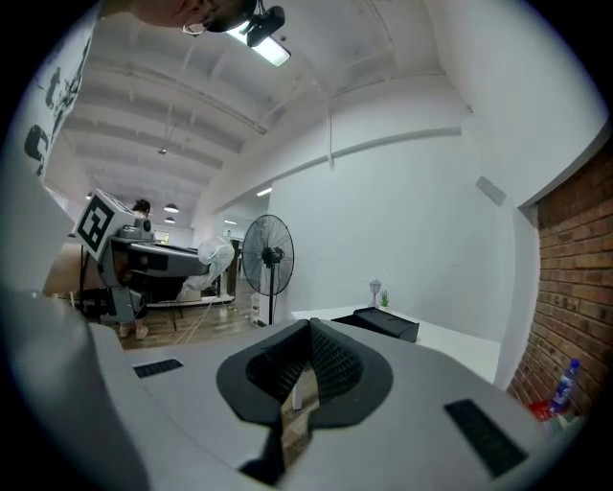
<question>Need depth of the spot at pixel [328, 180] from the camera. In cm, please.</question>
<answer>158.8 centimeters</answer>
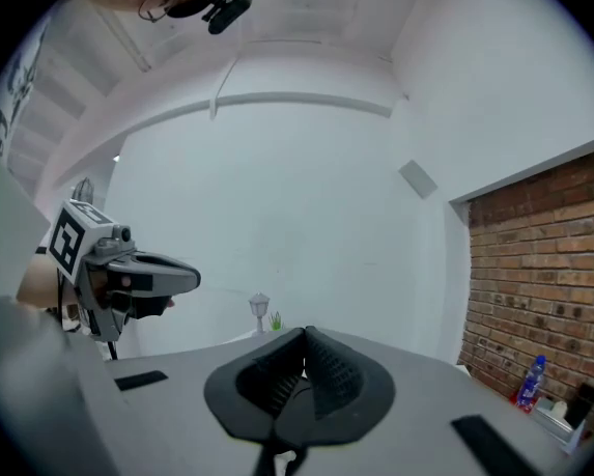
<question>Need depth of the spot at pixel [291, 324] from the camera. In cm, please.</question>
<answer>78.0 centimeters</answer>
